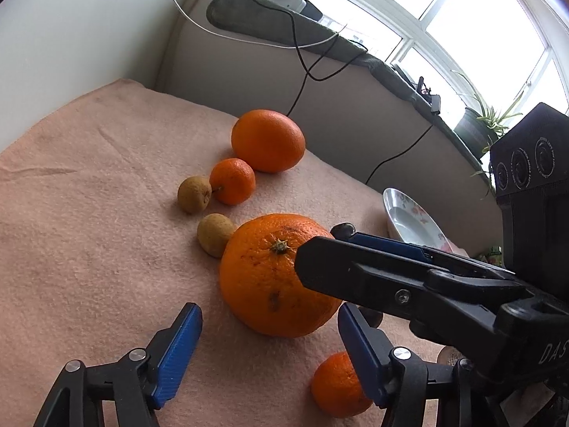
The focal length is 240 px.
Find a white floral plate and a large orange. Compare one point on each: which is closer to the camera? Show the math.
White floral plate: pixel (409, 223), depth ≈ 32.9 cm
Large orange: pixel (263, 291), depth ≈ 11.1 cm
Compare the depths: 11.1 < 32.9
Answer: large orange
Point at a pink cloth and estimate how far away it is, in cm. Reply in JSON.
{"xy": [82, 253], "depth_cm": 10.9}
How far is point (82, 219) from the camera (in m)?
0.120
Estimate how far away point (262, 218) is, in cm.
13.3
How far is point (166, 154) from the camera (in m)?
0.193
